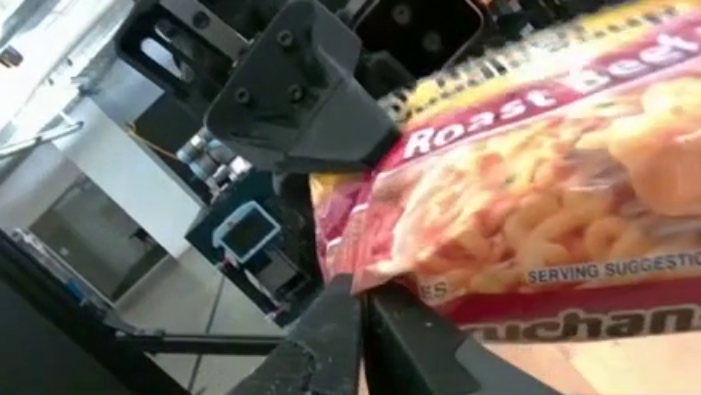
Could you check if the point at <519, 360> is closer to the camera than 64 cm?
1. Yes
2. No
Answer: 1. Yes
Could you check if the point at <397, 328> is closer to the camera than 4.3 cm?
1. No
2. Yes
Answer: 1. No
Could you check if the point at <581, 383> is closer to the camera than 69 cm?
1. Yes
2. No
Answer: 1. Yes
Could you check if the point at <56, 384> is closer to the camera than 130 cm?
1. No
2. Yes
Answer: 1. No
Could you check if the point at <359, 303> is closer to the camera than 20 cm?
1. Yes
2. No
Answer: 1. Yes
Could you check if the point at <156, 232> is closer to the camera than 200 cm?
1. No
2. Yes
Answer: 1. No
